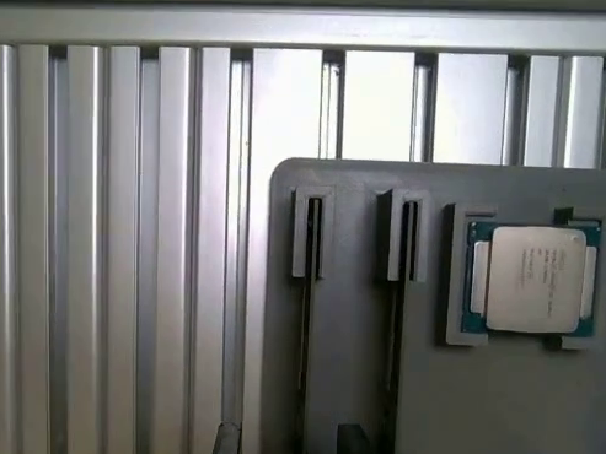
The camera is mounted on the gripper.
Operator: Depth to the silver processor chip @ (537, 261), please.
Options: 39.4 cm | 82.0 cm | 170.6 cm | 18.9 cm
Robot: 18.9 cm
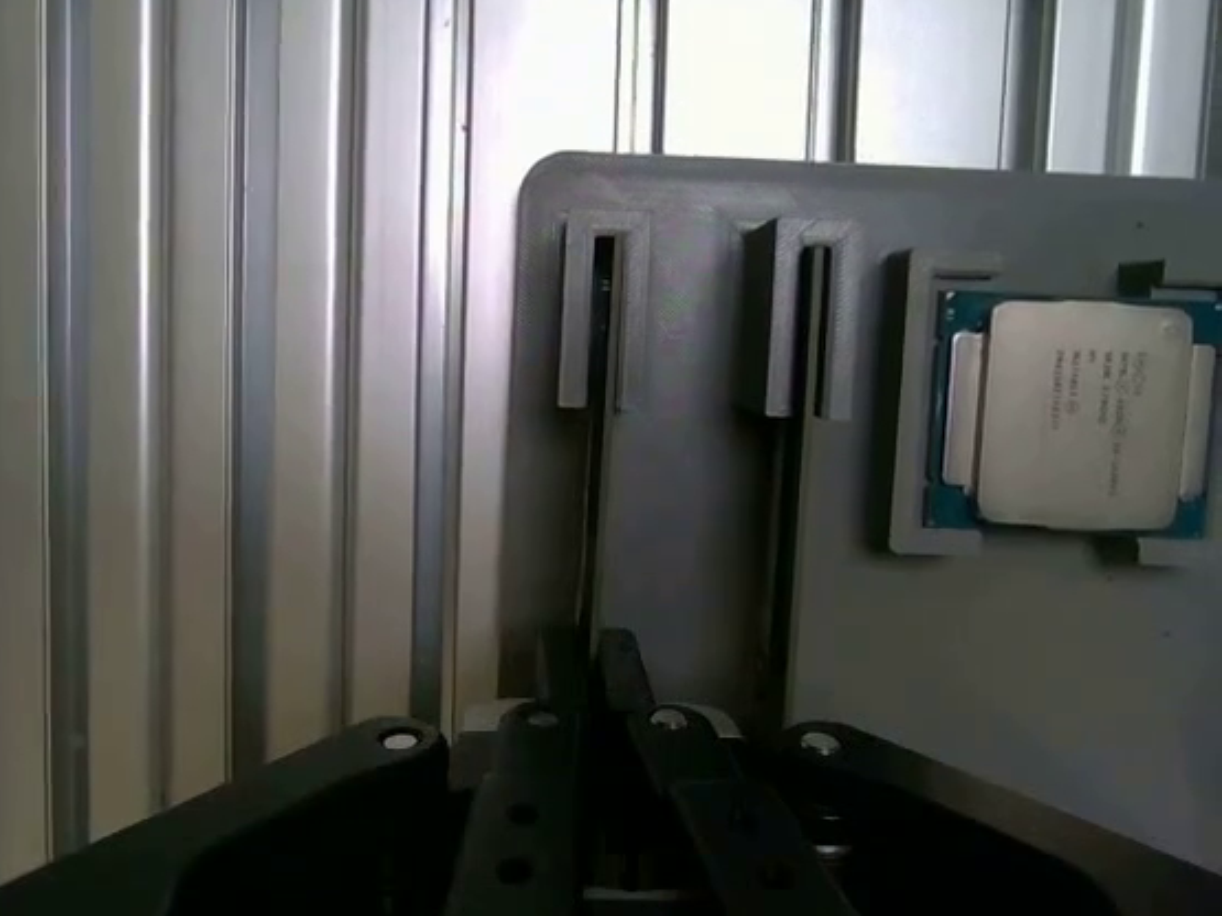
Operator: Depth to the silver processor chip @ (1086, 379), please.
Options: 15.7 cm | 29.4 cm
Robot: 15.7 cm
